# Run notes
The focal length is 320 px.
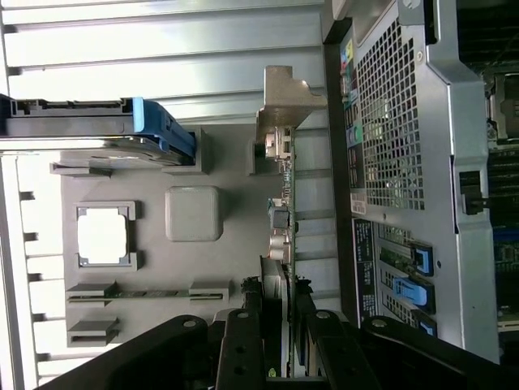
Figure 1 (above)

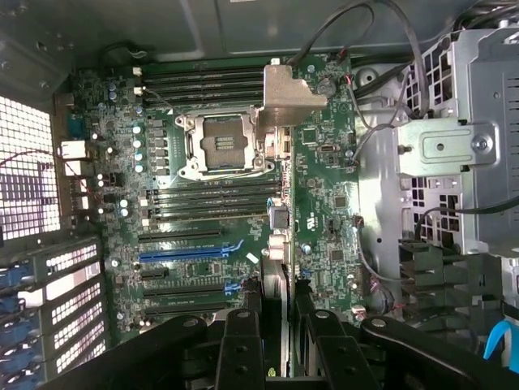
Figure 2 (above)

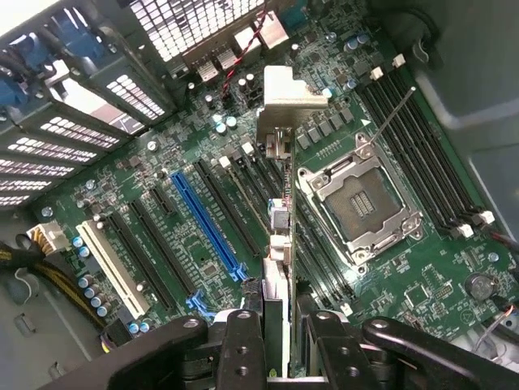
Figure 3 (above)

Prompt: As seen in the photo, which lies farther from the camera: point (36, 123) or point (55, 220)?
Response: Point (55, 220)

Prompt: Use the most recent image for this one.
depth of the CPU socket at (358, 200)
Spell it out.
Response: Twenty-six centimetres

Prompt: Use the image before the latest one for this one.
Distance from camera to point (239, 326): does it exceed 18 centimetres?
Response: No

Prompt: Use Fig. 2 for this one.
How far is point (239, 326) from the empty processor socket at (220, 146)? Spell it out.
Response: Twenty-six centimetres

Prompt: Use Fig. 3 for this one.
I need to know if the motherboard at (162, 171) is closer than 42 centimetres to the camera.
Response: Yes

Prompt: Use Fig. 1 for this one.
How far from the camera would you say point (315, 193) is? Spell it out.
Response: Thirty-one centimetres

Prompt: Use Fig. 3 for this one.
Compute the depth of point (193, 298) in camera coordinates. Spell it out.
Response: Twenty-five centimetres

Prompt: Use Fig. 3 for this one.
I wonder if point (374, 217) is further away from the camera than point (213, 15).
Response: Yes

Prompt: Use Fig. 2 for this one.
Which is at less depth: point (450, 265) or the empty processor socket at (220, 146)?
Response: Point (450, 265)

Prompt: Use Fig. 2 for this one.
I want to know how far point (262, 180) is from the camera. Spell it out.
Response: Thirty-five centimetres

